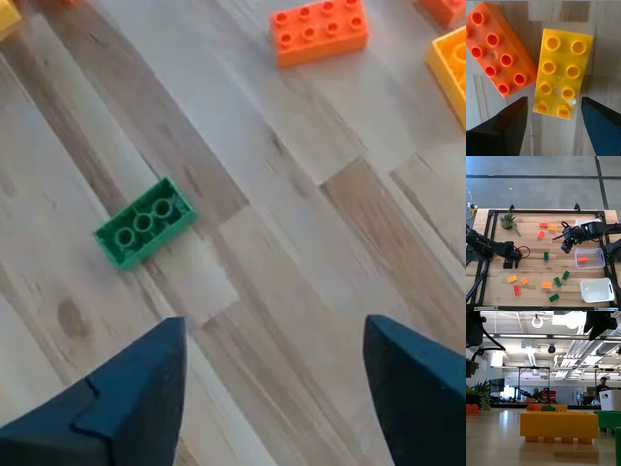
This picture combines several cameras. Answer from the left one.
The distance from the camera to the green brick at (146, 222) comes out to 13.0 inches.
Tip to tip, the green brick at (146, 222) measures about 2.6 inches.
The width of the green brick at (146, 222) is 1.4 inches.
